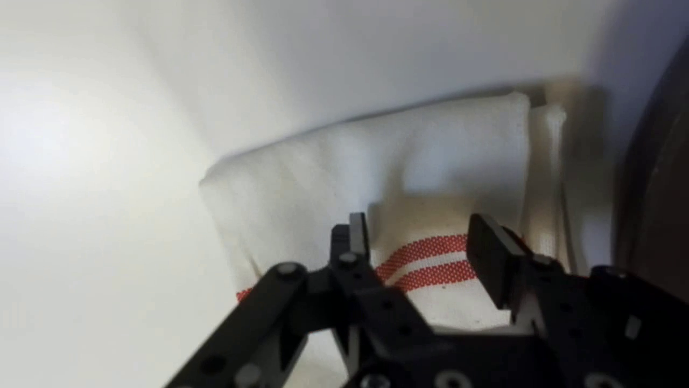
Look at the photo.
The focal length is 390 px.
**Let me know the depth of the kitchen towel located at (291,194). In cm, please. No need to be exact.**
18

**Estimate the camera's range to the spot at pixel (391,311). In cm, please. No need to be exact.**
9

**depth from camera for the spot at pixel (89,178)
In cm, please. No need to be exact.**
20

